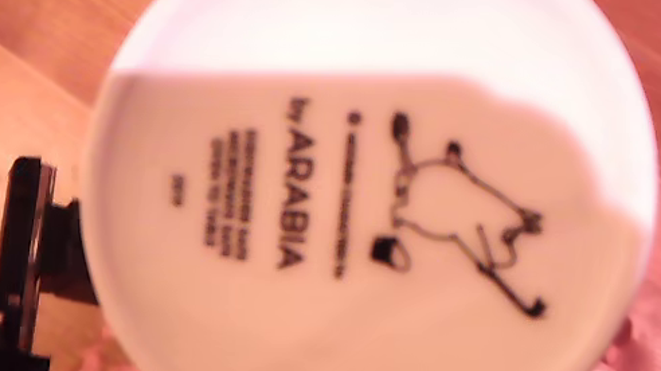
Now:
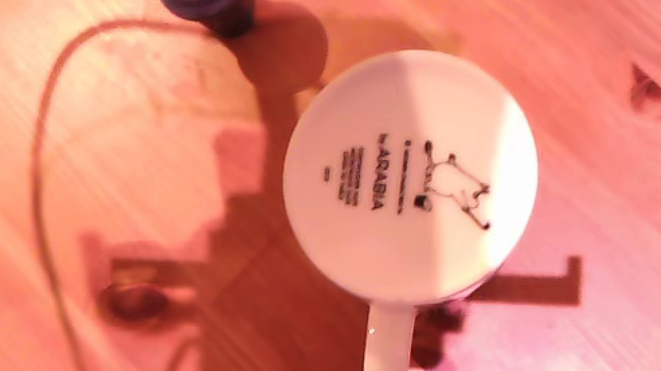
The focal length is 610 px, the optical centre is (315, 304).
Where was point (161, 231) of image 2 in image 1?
hidden
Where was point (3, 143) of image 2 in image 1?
out of view
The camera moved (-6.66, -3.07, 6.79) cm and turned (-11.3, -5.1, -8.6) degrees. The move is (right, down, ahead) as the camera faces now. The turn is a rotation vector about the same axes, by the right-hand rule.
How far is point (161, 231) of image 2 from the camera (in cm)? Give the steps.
Same point in image 1: hidden, so can't triangulate
Depth by eye ≈ 26.9 cm
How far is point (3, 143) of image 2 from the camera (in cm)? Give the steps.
Same point in image 1: out of view, so can't triangulate
Depth by eye ≈ 27.9 cm
